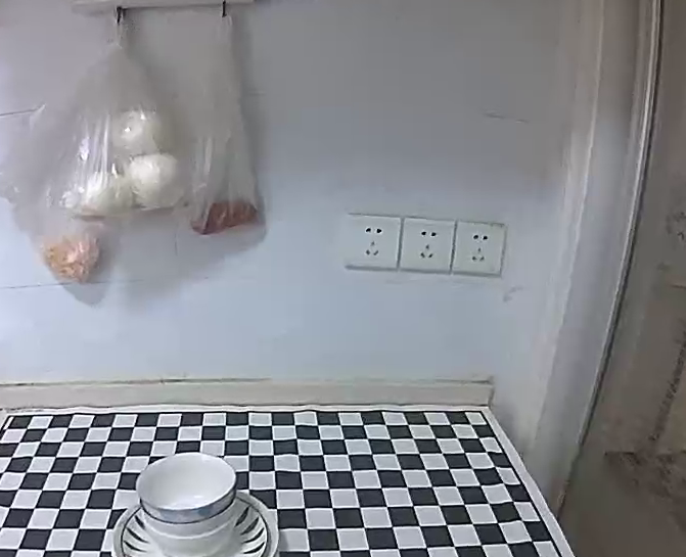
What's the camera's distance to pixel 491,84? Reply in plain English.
About 95.1 centimetres.
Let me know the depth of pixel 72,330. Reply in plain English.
Pixel 72,330 sits about 100.8 centimetres away.
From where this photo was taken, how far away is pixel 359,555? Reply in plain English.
Roughly 73.8 centimetres.
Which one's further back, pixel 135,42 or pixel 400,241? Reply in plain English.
My answer is pixel 400,241.
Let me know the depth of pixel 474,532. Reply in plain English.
About 79.9 centimetres.
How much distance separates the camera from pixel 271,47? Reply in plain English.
Depth: 89.6 centimetres.
